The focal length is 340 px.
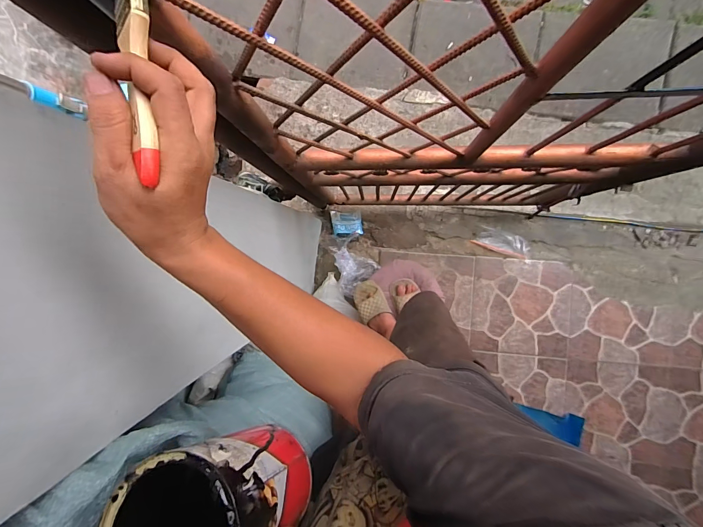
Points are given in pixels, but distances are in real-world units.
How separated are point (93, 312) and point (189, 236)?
0.190 m

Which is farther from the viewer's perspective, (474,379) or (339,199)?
(339,199)

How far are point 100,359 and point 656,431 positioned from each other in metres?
2.190

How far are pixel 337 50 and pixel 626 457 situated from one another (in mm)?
2405

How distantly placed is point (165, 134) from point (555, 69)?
1.289ft

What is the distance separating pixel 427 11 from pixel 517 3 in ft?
1.499

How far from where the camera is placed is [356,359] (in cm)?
29.1

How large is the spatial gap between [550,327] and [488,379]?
110.7 centimetres

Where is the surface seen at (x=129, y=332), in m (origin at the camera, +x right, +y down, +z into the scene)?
(-0.254, 0.079, 0.389)

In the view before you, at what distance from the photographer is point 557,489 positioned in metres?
0.171

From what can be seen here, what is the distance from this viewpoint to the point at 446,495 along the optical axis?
7.95 inches

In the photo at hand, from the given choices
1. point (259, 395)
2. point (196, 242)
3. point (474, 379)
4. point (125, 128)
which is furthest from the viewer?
point (259, 395)

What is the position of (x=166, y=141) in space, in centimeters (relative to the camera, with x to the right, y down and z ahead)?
(-11.4, -7.5, 21.0)

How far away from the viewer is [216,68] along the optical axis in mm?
378

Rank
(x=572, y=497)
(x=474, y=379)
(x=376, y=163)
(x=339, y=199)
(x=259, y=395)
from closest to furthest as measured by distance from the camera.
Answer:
1. (x=572, y=497)
2. (x=474, y=379)
3. (x=259, y=395)
4. (x=376, y=163)
5. (x=339, y=199)

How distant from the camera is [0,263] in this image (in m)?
0.271

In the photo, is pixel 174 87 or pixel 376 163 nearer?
pixel 174 87

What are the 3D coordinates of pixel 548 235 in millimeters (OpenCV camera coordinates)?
(857, -121, 1482)

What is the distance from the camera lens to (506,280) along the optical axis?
143.6 centimetres

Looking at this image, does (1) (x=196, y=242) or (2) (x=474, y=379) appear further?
(2) (x=474, y=379)

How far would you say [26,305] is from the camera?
11.39 inches

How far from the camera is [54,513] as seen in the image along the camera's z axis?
31.5 centimetres

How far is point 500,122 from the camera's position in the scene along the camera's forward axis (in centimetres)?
52.2
